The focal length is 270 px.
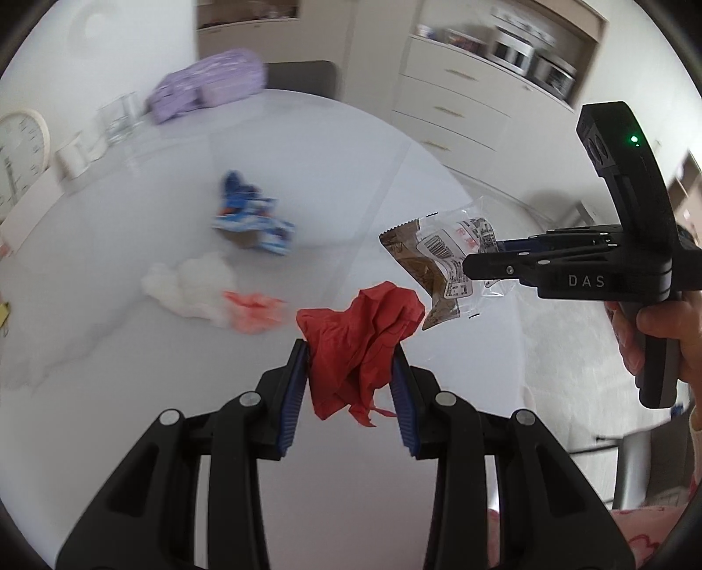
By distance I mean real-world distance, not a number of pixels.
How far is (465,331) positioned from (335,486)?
20.9 cm

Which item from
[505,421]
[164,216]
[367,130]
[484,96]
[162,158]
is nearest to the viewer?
[505,421]

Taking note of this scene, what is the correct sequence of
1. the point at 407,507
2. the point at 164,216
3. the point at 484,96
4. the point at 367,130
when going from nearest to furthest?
the point at 407,507, the point at 164,216, the point at 367,130, the point at 484,96

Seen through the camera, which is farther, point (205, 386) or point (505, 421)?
point (205, 386)

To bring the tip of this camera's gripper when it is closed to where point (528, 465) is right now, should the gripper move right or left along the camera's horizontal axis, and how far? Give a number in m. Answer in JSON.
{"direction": "right", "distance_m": 0.044}

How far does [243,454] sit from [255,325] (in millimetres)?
200

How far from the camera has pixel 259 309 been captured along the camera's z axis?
24.3cm

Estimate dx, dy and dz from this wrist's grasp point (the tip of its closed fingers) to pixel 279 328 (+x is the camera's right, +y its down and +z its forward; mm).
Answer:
(-64, 6, 124)

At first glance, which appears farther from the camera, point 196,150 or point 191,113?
point 191,113

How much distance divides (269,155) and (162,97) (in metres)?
0.45

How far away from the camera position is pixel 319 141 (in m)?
0.45

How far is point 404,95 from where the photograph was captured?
4.849ft

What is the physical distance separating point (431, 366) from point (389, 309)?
6.67 inches

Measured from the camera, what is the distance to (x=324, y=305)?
0.27 meters

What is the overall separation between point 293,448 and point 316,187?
333 mm

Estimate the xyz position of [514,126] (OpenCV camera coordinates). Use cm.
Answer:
(114.7, -108.9, 132.7)

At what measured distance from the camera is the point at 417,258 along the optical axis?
20.2cm

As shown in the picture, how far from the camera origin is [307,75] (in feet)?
1.97

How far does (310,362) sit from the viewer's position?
110mm

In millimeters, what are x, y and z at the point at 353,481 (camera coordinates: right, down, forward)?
(6, 167, 187)

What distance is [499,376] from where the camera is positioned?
253 millimetres

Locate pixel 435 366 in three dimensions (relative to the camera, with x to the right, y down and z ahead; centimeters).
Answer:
(9.0, 8.1, 25.4)

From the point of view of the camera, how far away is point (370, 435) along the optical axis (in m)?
0.21

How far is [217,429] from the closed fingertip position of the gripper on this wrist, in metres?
0.08

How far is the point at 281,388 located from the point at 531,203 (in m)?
2.33

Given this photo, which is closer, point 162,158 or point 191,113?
point 162,158

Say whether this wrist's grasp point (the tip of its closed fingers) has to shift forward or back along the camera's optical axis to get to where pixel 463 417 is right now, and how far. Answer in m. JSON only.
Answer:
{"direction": "back", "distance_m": 0.066}
